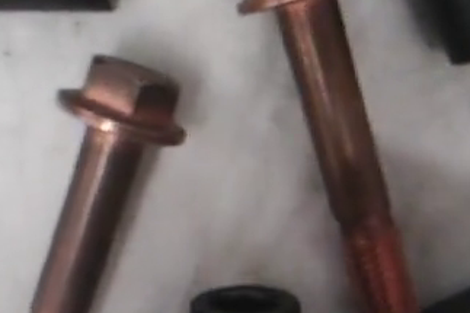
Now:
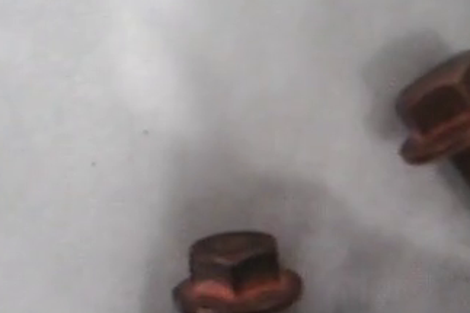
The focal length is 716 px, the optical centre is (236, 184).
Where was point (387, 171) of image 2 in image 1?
[223, 31]
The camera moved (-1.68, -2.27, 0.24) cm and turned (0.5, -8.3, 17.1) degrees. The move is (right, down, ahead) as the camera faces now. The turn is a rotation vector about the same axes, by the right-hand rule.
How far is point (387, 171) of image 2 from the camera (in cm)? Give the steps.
Same point in image 1: (223, 31)
Lens distortion: small
Corrected for the turn = (223, 31) rotated by (-0.5, 8.3, -17.1) degrees = (282, 32)
Shift in y = 32 - 171 = -139 px
Pixels from centre = 32 - 184 = -152 px
Depth = (focal length · move down - pixels from centre · move ahead) / shift = (716 · (-2.27) - (-152) · 0.24) / (-139) = (-1625.32 - (-36.48)) / (-139) = -1588.84 / (-139) = 11.4 cm
